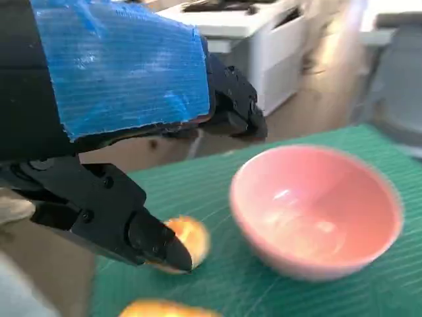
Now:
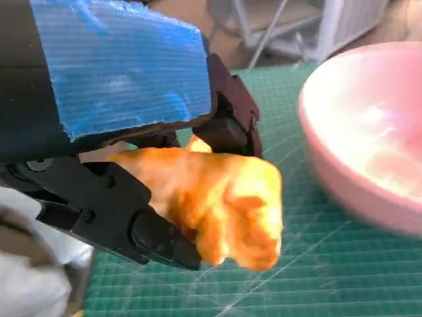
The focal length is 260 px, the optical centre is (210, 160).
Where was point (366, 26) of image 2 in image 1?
[285, 97]
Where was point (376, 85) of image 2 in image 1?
[281, 173]
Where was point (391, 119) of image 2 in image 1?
[296, 193]
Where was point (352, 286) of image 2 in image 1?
out of view
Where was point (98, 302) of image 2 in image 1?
out of view
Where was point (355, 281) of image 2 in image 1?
out of view
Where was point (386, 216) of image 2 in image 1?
[293, 271]
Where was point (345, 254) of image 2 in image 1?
[279, 302]
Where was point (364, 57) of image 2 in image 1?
[268, 157]
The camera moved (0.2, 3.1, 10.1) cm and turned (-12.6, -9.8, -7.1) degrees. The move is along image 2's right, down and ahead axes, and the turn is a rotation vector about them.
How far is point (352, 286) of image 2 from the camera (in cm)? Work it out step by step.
Match in image 1: out of view, so can't triangulate
Depth by eye ≈ 21.3 cm
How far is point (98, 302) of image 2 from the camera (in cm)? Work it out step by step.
Match in image 1: out of view, so can't triangulate
Depth by eye ≈ 22.8 cm
